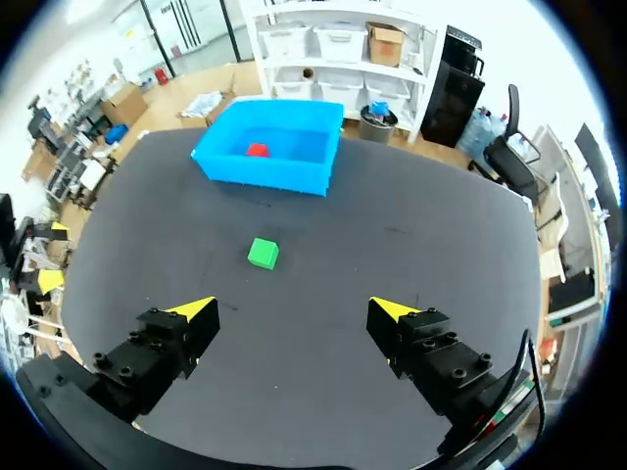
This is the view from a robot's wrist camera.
What's farther from the viewpoint: pixel (352, 99) or pixel (288, 119)?
Answer:
pixel (352, 99)
Which is the more faraway one, pixel (449, 310) or pixel (391, 202)?
Answer:
pixel (391, 202)
From where this photo was taken, how far away is pixel (361, 76), in cm?
Answer:
115.3 cm
Which of pixel (255, 81) and pixel (231, 271) is at the front, depth-wise?
Answer:
pixel (231, 271)
Next, the distance between pixel (231, 271) and pixel (255, 81). Use cm.
Answer:
245.0 cm
